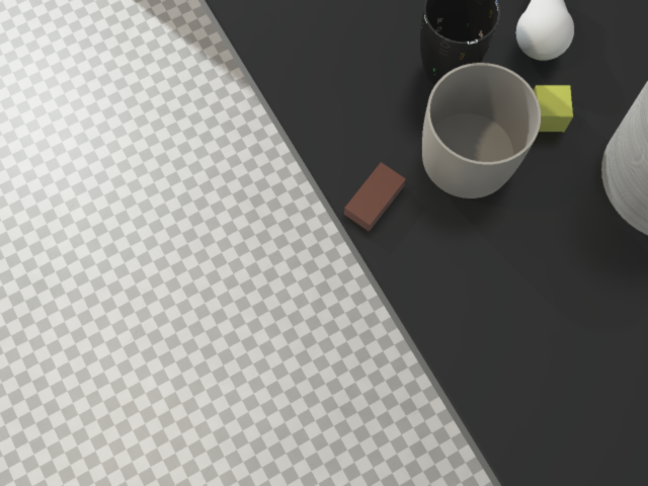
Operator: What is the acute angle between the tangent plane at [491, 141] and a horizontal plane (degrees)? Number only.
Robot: 0
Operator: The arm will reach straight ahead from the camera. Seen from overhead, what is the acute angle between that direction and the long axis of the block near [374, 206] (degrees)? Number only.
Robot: 37
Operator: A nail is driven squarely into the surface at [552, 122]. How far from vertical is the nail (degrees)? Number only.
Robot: 90
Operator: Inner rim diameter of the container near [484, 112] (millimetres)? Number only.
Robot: 78
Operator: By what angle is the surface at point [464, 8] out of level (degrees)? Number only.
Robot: 86
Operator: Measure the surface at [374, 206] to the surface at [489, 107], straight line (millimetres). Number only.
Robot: 125
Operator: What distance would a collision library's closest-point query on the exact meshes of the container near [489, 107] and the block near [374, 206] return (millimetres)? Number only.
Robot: 20
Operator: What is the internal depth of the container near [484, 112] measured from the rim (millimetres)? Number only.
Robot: 70
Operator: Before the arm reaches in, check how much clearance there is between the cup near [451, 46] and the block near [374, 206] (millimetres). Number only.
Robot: 84
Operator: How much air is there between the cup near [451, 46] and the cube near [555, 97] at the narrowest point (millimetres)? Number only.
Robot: 47
